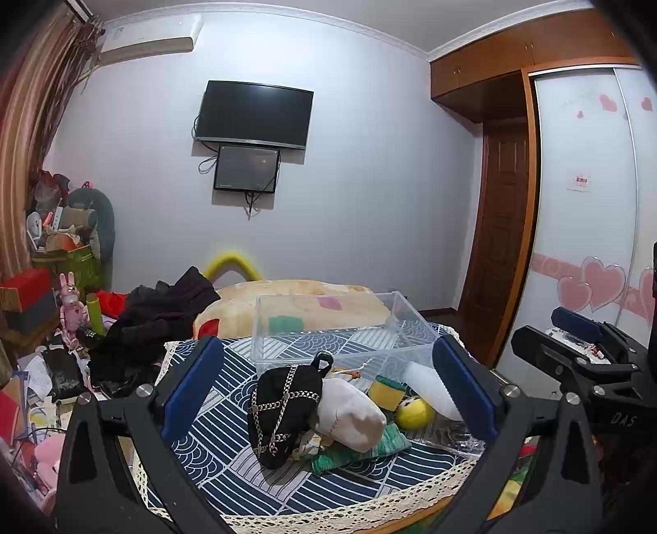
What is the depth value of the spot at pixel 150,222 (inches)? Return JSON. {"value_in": 53}
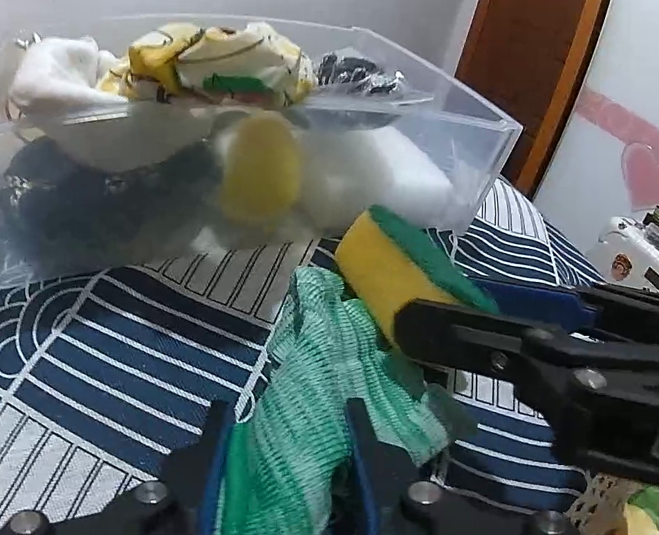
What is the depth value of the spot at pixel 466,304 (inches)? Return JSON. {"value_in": 5}
